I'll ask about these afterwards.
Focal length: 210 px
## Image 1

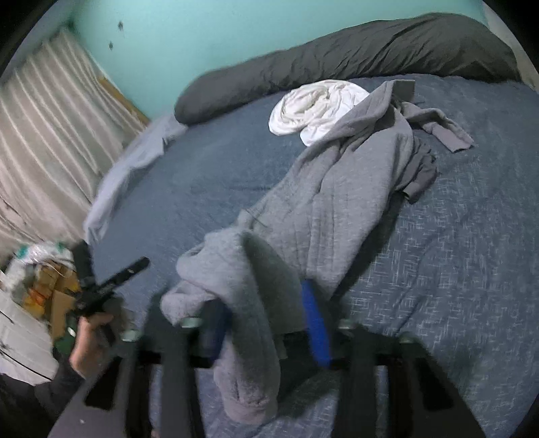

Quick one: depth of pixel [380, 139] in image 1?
11.3 in
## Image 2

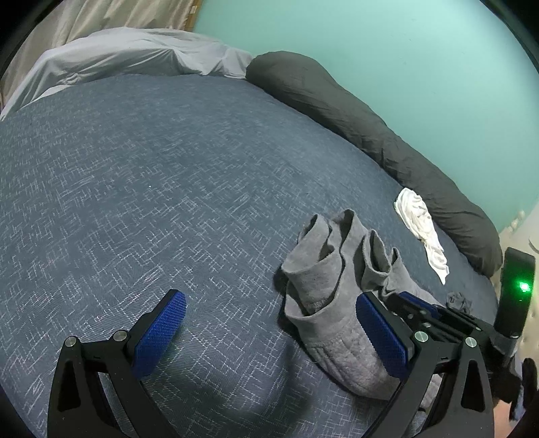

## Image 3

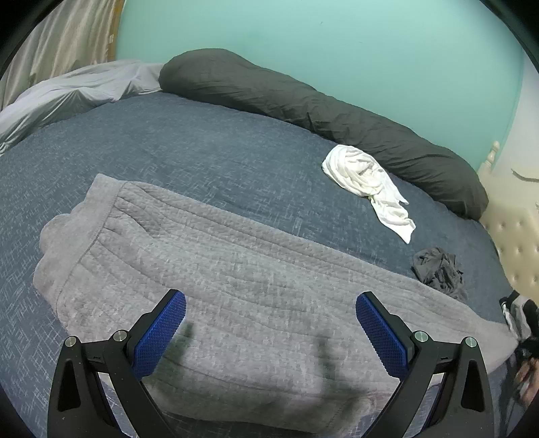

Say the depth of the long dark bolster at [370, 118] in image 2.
29.3 in
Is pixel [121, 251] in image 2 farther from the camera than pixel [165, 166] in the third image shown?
no
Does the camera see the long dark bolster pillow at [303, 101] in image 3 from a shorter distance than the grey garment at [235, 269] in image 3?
no
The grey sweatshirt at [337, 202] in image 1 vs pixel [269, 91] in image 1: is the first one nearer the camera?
yes
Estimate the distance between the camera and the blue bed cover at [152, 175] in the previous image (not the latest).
8.2 in
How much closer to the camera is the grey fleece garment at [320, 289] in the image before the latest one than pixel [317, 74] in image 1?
17.8 in
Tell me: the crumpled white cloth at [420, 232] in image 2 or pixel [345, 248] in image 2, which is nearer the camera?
pixel [345, 248] in image 2
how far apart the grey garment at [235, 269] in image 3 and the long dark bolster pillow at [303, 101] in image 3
29.7 in
